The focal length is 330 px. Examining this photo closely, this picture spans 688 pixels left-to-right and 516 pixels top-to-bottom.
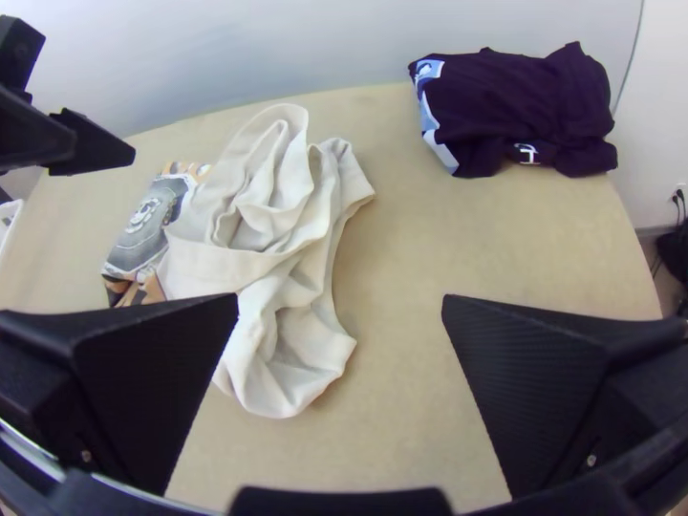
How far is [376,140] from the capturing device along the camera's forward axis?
397 millimetres

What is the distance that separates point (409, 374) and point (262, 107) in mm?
450

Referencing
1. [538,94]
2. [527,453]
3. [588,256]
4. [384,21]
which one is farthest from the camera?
[384,21]

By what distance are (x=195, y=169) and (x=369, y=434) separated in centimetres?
40.3

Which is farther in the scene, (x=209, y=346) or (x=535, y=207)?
(x=535, y=207)

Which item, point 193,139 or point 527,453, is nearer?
point 527,453

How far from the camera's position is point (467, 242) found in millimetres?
305

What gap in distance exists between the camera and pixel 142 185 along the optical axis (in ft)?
1.473

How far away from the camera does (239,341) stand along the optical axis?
0.696 feet

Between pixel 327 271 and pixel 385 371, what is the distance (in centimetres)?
10.5

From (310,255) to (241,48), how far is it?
488 millimetres

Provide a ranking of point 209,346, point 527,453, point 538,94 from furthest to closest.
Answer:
1. point 538,94
2. point 209,346
3. point 527,453

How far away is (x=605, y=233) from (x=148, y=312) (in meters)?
0.390

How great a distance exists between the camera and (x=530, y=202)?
0.311 metres

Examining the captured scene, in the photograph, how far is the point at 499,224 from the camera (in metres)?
0.308

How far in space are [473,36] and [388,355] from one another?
22.10 inches

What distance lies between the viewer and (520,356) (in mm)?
66

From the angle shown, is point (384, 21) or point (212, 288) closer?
point (212, 288)

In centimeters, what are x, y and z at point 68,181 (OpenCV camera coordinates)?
(-63.1, -15.2, 53.7)

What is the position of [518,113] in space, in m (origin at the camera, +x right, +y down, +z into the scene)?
(0.198, -0.157, 0.305)

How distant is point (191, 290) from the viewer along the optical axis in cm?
25.2

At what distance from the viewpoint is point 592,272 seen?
0.850 feet

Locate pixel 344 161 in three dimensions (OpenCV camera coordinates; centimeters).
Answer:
(0.1, -10.3, 34.3)
